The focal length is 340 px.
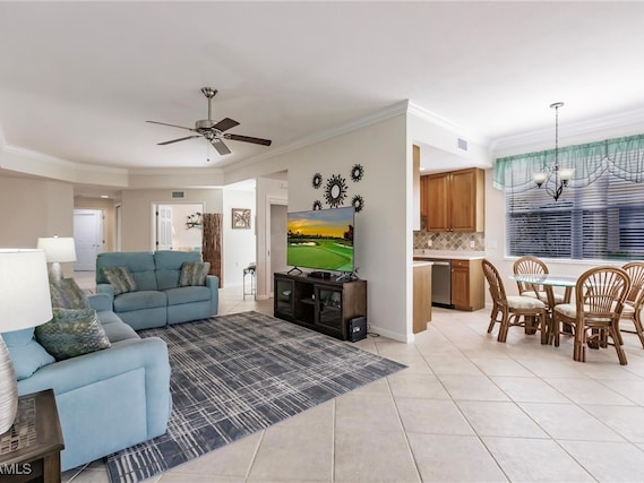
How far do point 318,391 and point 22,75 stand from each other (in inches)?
152

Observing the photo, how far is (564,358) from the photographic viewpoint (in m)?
3.44

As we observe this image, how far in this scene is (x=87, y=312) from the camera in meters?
2.00

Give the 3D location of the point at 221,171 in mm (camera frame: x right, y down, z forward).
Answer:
(-2240, -1557, 7471)

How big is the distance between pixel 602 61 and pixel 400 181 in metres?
1.97

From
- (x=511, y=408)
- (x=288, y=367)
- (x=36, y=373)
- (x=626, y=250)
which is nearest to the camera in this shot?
(x=36, y=373)

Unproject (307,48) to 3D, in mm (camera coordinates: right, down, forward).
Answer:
(-117, -1521, 2657)

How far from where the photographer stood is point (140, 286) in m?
4.87

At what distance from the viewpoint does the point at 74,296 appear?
3.16 metres

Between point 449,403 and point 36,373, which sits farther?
point 449,403

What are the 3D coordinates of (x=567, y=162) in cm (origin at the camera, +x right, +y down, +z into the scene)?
(342, -110, 478)

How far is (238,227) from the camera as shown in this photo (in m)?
8.17

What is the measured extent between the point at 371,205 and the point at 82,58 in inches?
124

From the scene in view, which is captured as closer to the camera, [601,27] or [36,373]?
[36,373]

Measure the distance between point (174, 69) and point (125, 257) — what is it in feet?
10.0

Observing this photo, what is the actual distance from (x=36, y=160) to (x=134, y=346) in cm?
608

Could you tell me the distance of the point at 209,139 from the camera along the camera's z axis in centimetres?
350

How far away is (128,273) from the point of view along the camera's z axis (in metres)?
4.73

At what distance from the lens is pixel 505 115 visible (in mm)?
4235

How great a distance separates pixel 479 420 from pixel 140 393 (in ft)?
7.11

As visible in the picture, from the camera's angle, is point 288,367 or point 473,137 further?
point 473,137

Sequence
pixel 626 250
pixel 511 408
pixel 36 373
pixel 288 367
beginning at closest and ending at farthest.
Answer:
pixel 36 373
pixel 511 408
pixel 288 367
pixel 626 250

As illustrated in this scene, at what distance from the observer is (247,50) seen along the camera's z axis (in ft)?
8.73
